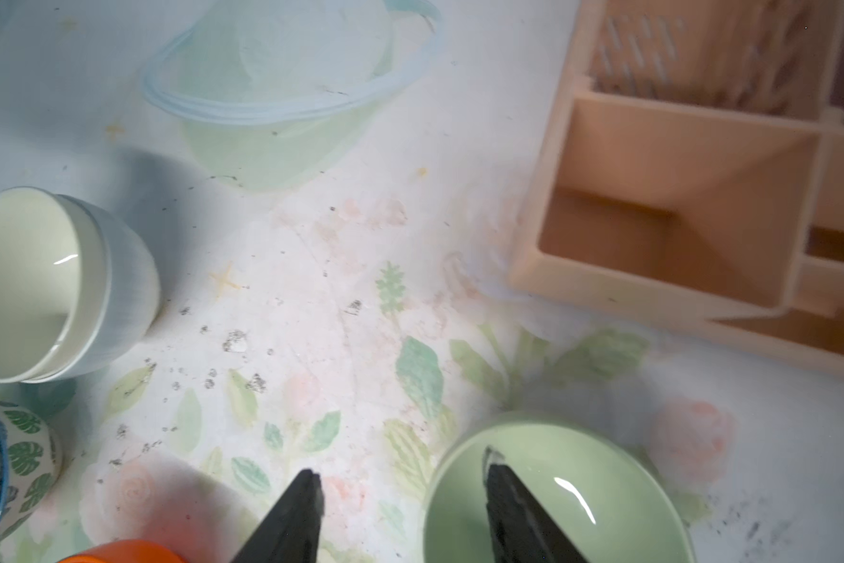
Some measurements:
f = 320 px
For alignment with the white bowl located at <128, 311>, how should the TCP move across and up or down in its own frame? 185 mm to the left, 21 mm down
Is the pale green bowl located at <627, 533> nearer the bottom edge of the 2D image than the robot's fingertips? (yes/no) Yes
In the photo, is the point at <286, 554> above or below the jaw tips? Below
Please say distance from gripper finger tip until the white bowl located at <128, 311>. Around 228 mm
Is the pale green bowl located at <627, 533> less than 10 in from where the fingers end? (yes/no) Yes
